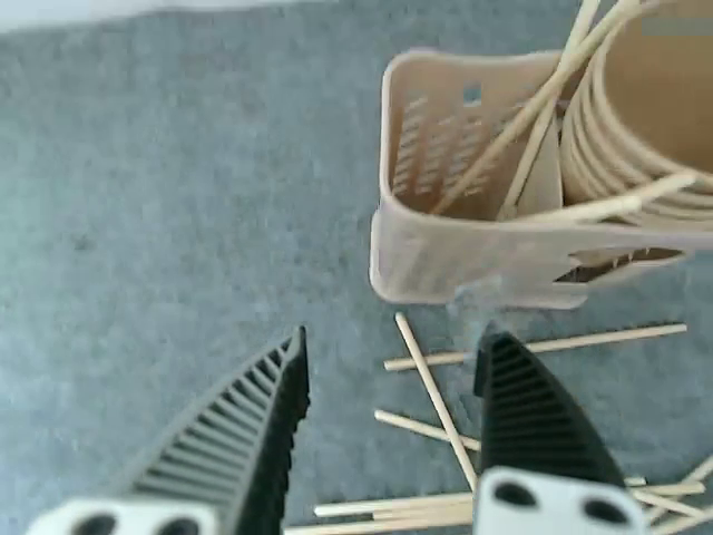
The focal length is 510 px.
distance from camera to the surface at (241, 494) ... 8 centimeters
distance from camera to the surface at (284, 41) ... 31 centimeters
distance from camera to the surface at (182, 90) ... 31 centimeters
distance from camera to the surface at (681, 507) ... 30 centimeters
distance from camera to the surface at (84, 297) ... 29 centimeters
